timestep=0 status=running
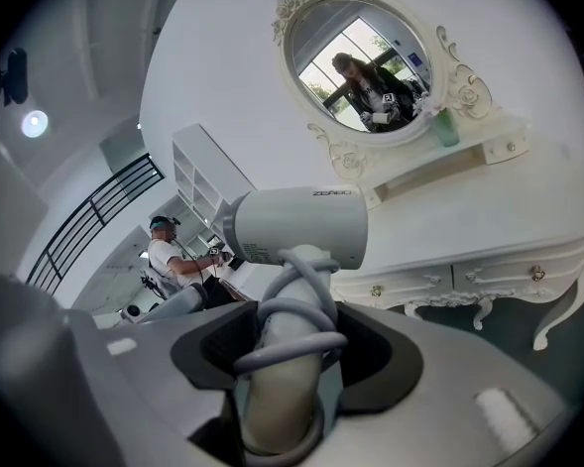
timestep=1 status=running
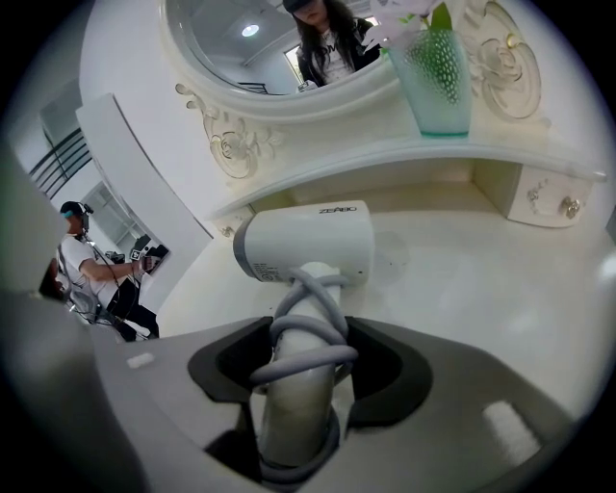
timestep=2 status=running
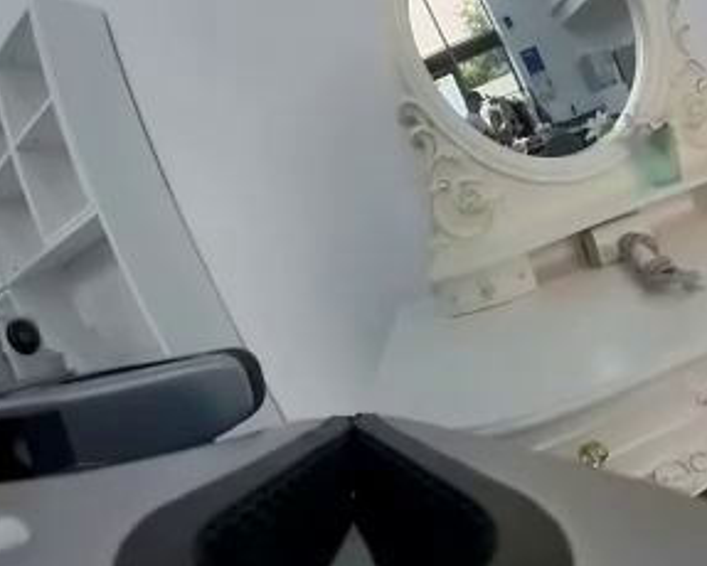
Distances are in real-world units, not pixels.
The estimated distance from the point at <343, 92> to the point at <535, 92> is 398 mm.
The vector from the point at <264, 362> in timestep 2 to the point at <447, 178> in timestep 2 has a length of 739 mm.
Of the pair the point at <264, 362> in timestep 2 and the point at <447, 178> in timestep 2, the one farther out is the point at <264, 362> in timestep 2.
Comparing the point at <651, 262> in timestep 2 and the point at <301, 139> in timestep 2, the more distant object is the point at <301, 139> in timestep 2.
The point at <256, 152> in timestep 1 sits 266 mm from the camera.
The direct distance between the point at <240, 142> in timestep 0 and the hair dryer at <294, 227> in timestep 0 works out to 987 mm.
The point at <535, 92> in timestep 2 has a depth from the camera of 633 mm.
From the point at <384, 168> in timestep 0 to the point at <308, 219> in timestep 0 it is 581 mm.
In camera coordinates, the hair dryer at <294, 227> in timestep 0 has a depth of 108 mm.
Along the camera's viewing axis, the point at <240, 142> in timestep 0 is 837 mm out.
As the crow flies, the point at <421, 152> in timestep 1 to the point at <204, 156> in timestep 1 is 502 mm.
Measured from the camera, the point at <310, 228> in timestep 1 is 111 mm away.
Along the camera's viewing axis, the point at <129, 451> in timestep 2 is 104 mm out.
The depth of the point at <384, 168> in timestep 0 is 500 mm.
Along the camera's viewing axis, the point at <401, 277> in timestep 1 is 119 mm out.
